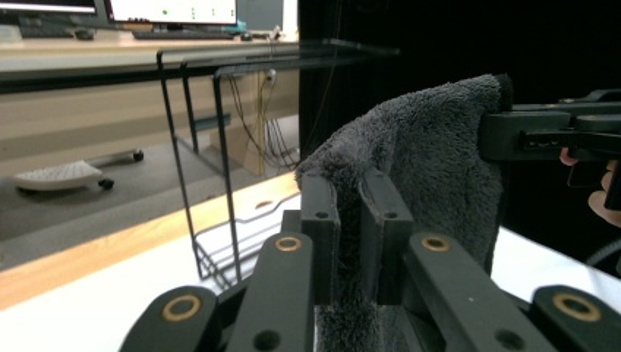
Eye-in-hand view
Where in the image can you see a fluffy towel?
Answer:
<418, 160>
Answer this for the image: the spot at <598, 101> closer to the camera than the spot at <544, 239>? Answer yes or no.
Answer:
yes
For the log: distance between the spot at <107, 335> and the spot at <497, 112>, in inches?
Answer:
roughly 15.3 in
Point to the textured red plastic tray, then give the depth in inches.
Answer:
I'd need a view that shows the textured red plastic tray, and this one doesn't.
